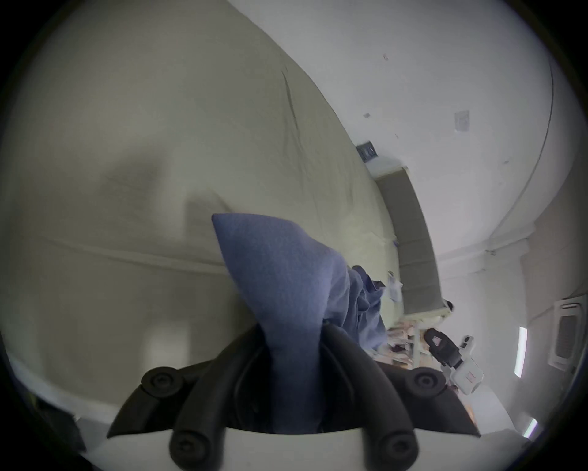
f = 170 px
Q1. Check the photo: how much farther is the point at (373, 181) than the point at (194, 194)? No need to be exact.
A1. approximately 106 centimeters

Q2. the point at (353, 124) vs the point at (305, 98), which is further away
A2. the point at (353, 124)

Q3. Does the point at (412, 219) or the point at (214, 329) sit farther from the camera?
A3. the point at (412, 219)

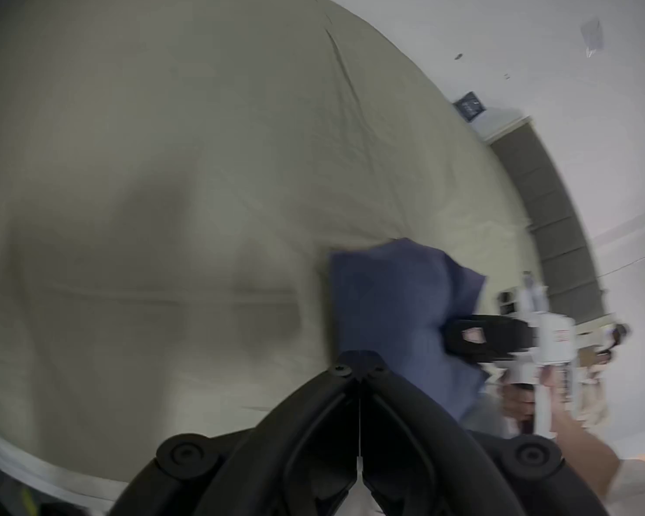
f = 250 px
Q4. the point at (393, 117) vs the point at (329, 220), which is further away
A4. the point at (393, 117)

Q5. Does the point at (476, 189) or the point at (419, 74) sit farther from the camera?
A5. the point at (419, 74)

